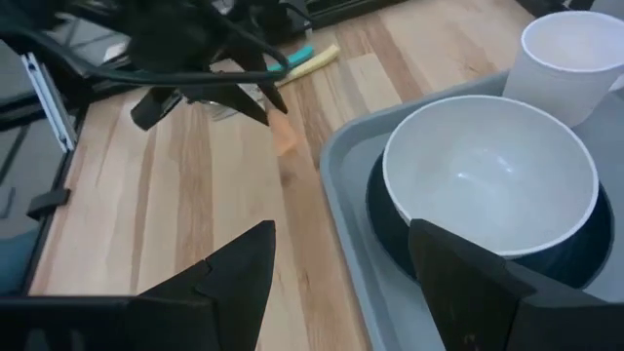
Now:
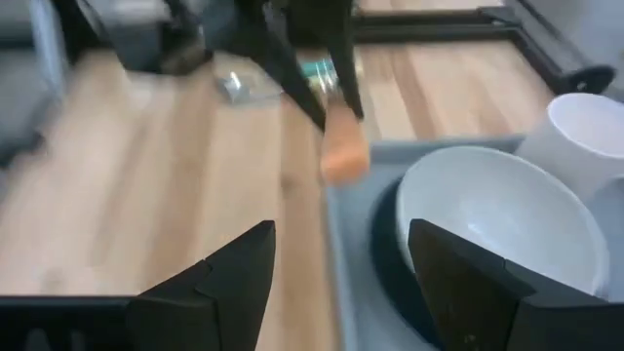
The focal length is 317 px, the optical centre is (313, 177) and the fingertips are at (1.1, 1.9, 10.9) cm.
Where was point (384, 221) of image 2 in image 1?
[379, 192]
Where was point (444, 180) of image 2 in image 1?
[429, 137]
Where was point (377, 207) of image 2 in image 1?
[371, 178]
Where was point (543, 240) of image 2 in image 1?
[537, 173]
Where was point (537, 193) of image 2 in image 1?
[525, 127]
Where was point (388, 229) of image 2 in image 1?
[385, 197]
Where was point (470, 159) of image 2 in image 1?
[452, 110]
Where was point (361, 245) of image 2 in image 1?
[364, 218]
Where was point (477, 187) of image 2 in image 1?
[464, 136]
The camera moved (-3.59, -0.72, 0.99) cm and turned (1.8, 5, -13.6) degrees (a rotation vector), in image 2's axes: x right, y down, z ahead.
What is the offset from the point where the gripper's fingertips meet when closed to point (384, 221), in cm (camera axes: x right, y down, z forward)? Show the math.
Match in image 1: (379, 192)
Lens distortion: small
Without the rotation = (379, 192) rotated by (-1.8, -5, 13.6) degrees = (345, 213)
Parallax in x = 345 - 384 = -39 px
Pixels from centre = 345 - 313 = 32 px
Depth = (focal length * move right - pixels from centre * move ahead) / parallax = (317 * (-3.59) - 32 * 0.99) / (-39) = (-1138.03 - 31.68) / (-39) = -1169.71 / (-39) = 30.0 cm
Right of the camera = (x - centre x) * depth / focal length = (384 - 313) * 30.0 / 317 = 6.7 cm
Down from the camera = (y - centre y) * depth / focal length = (221 - 177) * 30.0 / 317 = 4.2 cm
Offset = (right, down, depth) - fingertips = (6.7, 4.2, 30.0) - (1.1, 1.9, 10.9) = (5.6, 2.3, 19.1) cm
Would the fingertips close on that exact spot? no
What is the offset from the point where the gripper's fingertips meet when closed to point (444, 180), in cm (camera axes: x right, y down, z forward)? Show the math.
Match in image 1: (429, 137)
Lens distortion: small
Without the rotation = (429, 137) rotated by (-1.8, -5, 13.6) degrees = (403, 172)
Parallax in x = 403 - 444 = -41 px
Pixels from centre = 403 - 313 = 90 px
Depth = (focal length * move right - pixels from centre * move ahead) / parallax = (317 * (-3.59) - 90 * 0.99) / (-41) = (-1138.03 - 89.1) / (-41) = -1227.13 / (-41) = 29.9 cm
Right of the camera = (x - centre x) * depth / focal length = (444 - 313) * 29.9 / 317 = 12.4 cm
Down from the camera = (y - centre y) * depth / focal length = (180 - 177) * 29.9 / 317 = 0.3 cm
Offset = (right, down, depth) - fingertips = (12.4, 0.3, 29.9) - (1.1, 1.9, 10.9) = (11.3, -1.6, 19.0) cm
Would the fingertips close on that exact spot? no
